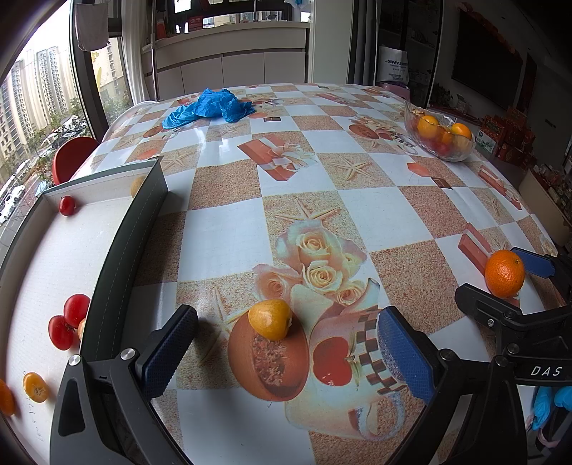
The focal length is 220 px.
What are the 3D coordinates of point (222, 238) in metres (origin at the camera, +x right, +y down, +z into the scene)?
(-0.046, -0.005, 0.148)

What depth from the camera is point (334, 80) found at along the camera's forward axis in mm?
1187

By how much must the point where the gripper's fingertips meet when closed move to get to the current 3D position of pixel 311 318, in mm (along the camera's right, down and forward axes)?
(13, 5, -16)

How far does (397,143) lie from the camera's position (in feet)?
0.845

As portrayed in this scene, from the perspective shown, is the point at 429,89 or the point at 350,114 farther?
the point at 429,89

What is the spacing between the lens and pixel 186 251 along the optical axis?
0.460 feet

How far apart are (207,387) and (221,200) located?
0.457 ft

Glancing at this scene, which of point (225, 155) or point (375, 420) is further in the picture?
point (225, 155)

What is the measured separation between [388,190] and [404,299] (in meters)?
0.108

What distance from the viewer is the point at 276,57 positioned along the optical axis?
109.1 cm

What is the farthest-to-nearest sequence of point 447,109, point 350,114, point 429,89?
1. point 447,109
2. point 429,89
3. point 350,114

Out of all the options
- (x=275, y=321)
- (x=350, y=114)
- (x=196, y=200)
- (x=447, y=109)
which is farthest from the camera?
(x=447, y=109)

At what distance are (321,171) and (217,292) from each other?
144mm

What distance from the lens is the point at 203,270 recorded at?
0.131 metres

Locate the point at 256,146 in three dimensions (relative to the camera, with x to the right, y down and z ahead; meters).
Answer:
(-0.037, -0.111, 0.232)

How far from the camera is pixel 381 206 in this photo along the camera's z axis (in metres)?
0.170

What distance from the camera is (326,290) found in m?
0.124

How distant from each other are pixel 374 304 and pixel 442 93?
2.867 m

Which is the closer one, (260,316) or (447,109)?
(260,316)

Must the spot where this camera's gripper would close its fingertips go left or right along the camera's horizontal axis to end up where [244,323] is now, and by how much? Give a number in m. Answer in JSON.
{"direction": "left", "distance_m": 0.023}

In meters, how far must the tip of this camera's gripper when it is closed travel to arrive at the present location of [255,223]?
0.061

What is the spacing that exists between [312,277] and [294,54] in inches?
64.11

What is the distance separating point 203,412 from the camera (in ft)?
0.260

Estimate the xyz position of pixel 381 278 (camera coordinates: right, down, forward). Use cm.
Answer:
(5.9, 2.1, 12.9)

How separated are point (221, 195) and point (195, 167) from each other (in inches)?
2.52

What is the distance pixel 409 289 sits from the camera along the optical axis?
0.405 feet

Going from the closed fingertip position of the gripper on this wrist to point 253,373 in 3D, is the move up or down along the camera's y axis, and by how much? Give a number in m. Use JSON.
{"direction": "down", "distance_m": 0.029}
